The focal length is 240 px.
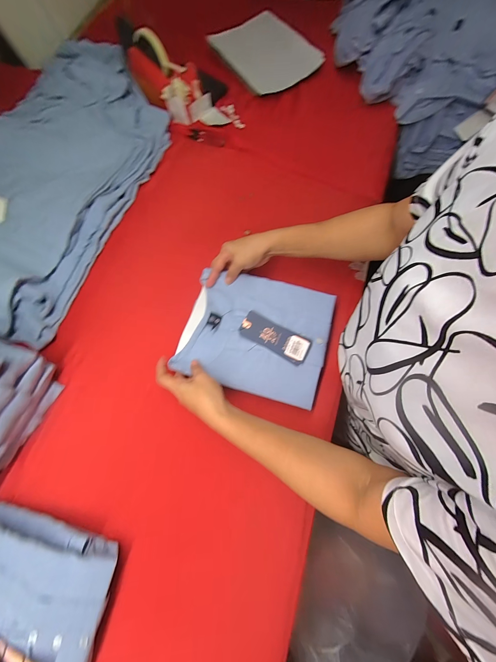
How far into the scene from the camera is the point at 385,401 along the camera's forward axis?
230 millimetres

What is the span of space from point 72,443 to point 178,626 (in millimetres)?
358

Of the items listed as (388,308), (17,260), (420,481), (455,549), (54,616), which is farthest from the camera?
(17,260)

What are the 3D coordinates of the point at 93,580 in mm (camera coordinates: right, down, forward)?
(-214, 345, 337)

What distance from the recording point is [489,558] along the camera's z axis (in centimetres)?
14.7

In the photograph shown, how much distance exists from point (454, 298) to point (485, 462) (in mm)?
121

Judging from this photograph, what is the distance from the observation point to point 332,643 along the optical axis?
45.7 centimetres

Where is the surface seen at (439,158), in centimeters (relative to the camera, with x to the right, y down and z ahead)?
(50.2, -45.3, 63.8)

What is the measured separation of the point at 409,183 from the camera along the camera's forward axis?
0.701m

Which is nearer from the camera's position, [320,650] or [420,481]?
[420,481]

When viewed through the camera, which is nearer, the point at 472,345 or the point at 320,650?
the point at 472,345

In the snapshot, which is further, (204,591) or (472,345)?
(204,591)

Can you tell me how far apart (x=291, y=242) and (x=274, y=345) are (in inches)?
6.89

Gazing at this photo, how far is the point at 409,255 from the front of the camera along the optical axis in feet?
0.829

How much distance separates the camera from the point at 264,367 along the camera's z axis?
0.413m

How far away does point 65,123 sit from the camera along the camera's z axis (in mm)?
561

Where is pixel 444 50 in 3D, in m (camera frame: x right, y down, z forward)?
(0.409, -0.586, 0.508)

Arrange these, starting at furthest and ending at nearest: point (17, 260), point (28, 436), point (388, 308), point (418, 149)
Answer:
1. point (418, 149)
2. point (17, 260)
3. point (28, 436)
4. point (388, 308)

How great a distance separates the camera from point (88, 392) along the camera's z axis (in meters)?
0.478

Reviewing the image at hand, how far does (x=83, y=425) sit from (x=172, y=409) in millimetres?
168

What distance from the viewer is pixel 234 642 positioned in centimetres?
40.7

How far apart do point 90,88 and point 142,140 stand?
17.8 cm

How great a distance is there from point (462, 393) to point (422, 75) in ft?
2.420
